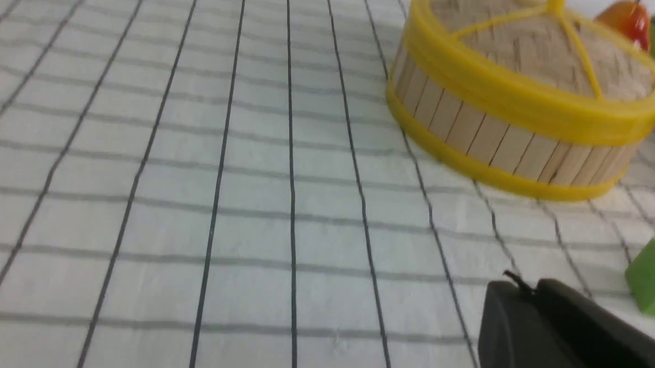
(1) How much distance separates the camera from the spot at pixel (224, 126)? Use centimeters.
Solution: around 37.4 centimeters
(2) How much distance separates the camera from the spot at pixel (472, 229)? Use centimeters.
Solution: around 34.5 centimeters
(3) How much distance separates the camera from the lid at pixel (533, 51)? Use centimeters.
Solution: around 37.2 centimeters
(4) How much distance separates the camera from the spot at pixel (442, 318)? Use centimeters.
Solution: around 28.2 centimeters
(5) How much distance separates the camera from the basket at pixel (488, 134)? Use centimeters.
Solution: around 37.1 centimeters
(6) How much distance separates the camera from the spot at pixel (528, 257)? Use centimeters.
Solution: around 33.6 centimeters
